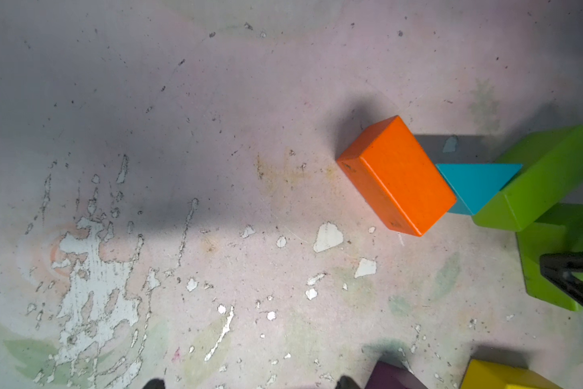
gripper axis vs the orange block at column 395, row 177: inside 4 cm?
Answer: no
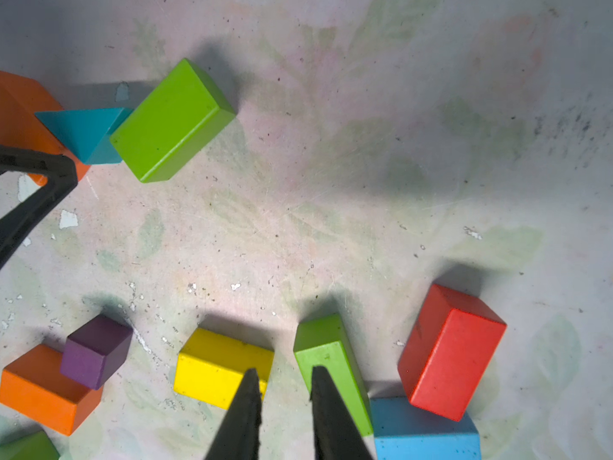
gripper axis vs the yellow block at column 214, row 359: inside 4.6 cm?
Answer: no
